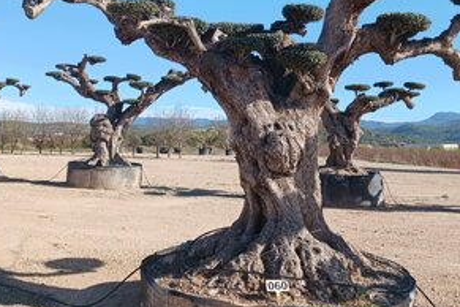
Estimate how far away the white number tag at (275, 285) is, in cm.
560.5
